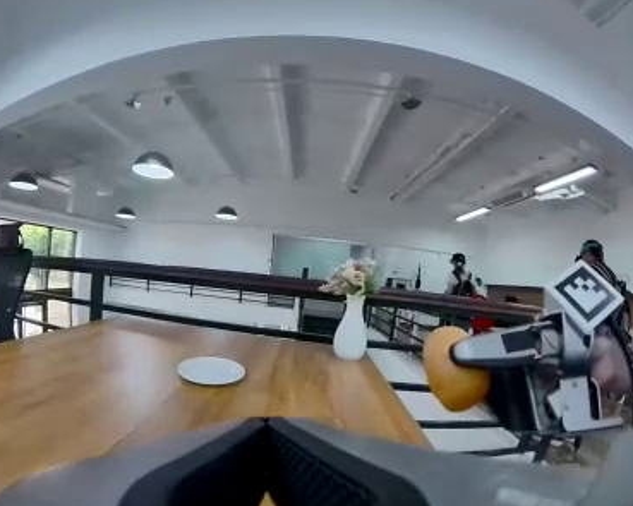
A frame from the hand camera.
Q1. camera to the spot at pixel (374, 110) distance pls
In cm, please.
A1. 378 centimetres

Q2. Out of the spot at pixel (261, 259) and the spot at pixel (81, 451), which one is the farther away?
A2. the spot at pixel (261, 259)

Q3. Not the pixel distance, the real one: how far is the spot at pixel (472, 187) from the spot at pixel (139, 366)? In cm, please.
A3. 674 centimetres

